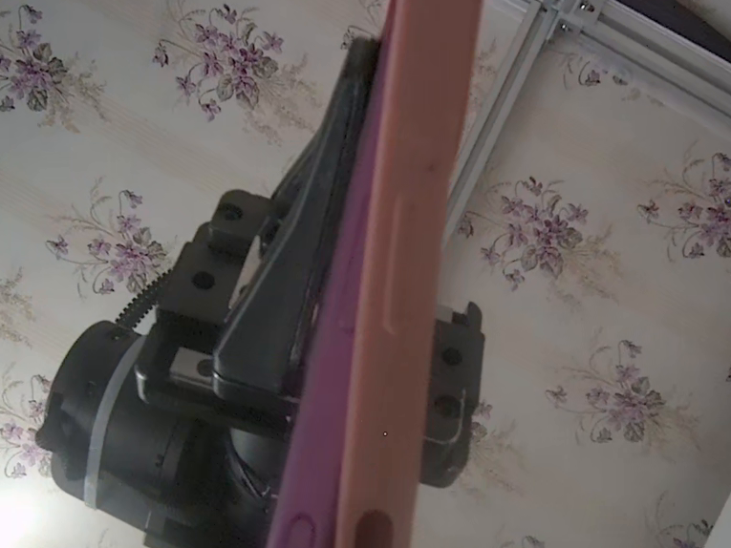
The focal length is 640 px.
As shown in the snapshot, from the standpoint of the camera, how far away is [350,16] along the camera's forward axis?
2.498 ft

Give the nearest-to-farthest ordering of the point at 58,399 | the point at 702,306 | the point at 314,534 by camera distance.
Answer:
the point at 314,534 → the point at 58,399 → the point at 702,306

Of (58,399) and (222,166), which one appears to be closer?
(58,399)

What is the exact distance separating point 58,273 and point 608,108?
0.64 meters

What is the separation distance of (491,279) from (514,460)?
19.4cm

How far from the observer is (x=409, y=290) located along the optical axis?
3.35 inches

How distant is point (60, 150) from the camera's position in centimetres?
73.9

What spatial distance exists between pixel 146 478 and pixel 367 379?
21.0 cm

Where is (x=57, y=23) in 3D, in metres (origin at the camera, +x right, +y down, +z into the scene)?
(-0.342, -0.253, 0.753)

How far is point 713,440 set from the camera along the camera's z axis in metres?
0.72

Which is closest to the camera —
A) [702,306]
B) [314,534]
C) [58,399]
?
[314,534]

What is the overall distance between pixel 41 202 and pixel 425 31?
0.74 metres

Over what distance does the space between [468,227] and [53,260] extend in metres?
0.47

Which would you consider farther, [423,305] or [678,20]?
[678,20]

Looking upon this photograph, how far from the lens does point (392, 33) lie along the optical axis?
9.4 cm

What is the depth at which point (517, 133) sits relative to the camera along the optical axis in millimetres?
756

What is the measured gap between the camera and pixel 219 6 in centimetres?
75.9

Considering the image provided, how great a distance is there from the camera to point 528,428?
2.364ft

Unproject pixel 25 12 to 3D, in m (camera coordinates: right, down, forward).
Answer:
(-0.378, -0.263, 0.753)

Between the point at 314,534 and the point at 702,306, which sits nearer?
the point at 314,534

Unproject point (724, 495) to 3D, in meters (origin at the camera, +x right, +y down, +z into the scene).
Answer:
(0.406, 0.237, 0.709)

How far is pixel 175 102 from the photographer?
748mm

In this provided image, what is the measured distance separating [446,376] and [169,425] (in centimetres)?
11.9
